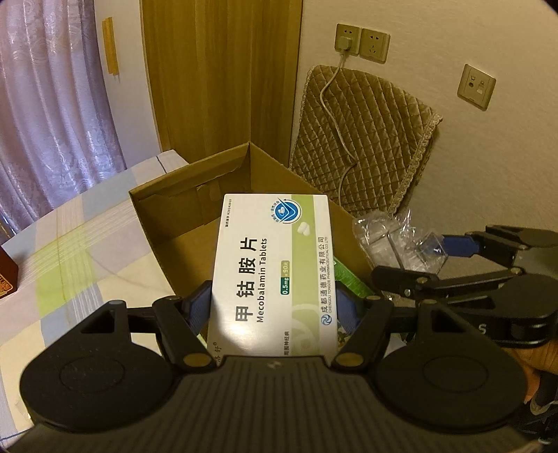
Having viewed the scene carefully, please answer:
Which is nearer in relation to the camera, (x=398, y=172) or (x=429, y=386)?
(x=429, y=386)

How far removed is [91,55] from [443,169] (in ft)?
4.908

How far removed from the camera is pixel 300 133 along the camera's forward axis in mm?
811

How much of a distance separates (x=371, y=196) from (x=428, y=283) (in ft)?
2.023

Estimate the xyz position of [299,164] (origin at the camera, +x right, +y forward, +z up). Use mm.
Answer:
(83, 879, 199)

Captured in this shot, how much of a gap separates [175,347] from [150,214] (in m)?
0.345

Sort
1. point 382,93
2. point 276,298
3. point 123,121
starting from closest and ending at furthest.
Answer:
point 276,298 < point 382,93 < point 123,121

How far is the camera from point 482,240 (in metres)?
0.162

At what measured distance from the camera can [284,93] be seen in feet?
2.643

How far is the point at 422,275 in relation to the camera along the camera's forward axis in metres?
0.141

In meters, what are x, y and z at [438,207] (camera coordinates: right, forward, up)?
(0.471, 0.647, 0.046)

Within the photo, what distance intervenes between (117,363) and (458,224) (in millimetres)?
801

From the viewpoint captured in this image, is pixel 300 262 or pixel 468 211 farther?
pixel 468 211

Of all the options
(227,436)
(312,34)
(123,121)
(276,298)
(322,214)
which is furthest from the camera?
(123,121)

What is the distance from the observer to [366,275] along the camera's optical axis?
0.319m

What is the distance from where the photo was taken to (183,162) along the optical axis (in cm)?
58.9

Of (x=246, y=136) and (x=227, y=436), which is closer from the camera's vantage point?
(x=227, y=436)

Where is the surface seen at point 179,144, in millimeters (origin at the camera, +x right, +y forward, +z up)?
(-258, 645, 211)

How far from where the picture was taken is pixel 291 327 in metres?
0.127

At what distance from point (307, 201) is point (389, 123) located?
1.815ft

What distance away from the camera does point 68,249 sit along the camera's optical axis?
1.289 feet

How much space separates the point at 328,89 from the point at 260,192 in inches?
17.01

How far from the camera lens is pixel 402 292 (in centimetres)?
15.1
